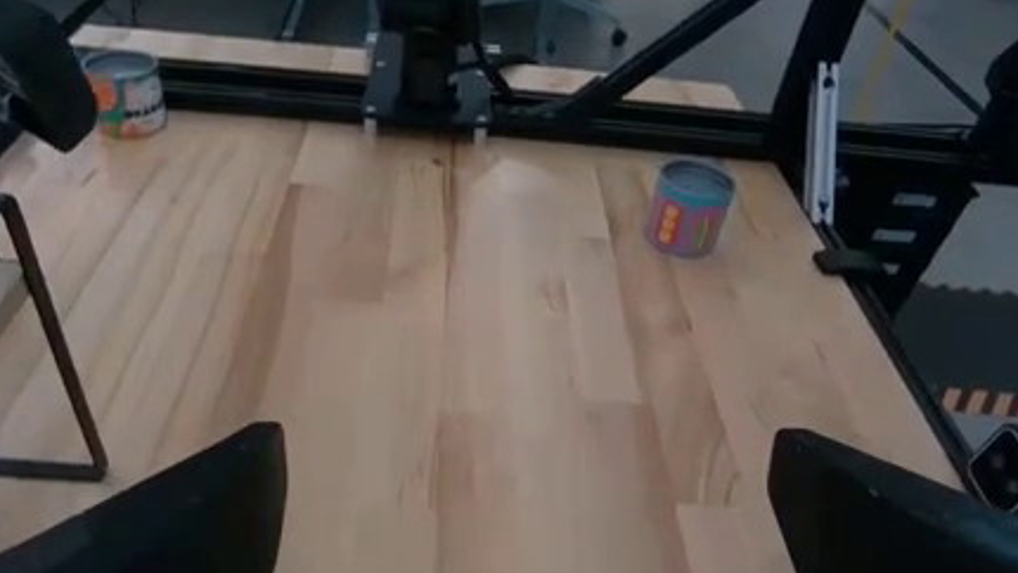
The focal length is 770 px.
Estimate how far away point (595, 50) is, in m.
3.243
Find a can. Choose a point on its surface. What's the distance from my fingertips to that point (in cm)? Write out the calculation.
Where the fingertips would meet: pixel (547, 470), depth ≈ 11.0 cm
Can: pixel (121, 69), depth ≈ 67.8 cm
Ahead = object depth - fingertip depth = 67.8 - 11.0 = 56.8 cm
Right of the fingertips ≈ -32.5 cm
Down from the fingertips ≈ -25.7 cm
Total distance = √(ahead² + right² + down²) = √(56.8² + (-32.5)² + (-25.7)²) = 70.3 cm
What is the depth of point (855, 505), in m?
0.089
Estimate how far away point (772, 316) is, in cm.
59.8
